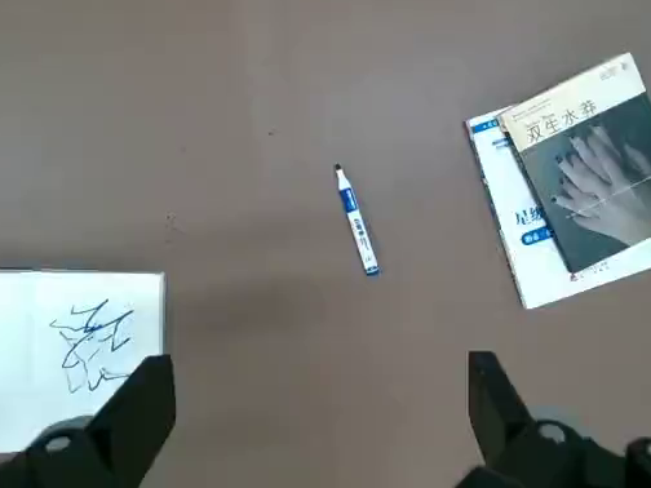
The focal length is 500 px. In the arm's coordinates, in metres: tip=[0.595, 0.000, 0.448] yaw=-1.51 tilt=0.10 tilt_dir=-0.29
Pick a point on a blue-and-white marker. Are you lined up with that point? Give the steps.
Blue-and-white marker: at (346, 191)
Spot straight below the gripper: (334, 219)
Error right in the picture ~ 0.015 m
Error up in the picture ~ 0.032 m
Picture right, in the arm's axes = (cos(yaw), sin(yaw)) = (cos(-1.51), sin(-1.51)) = (0.061, -0.998)
Picture up, in the arm's axes = (-sin(yaw), cos(yaw)) = (0.998, 0.061)
Move = error right * picture right + error up * picture up = 0.015 * (0.061, -0.998) + 0.032 * (0.998, 0.061) = (0.033, -0.013) m
Goal = tip + move = (0.595, 0.000) + (0.033, -0.013) = (0.628, -0.013) m
Distance to move = sqrt(0.033**2 + (-0.013)**2) = 0.035 m
Lined up (within 0.02 m)? 0.035 >= 0.02, so no
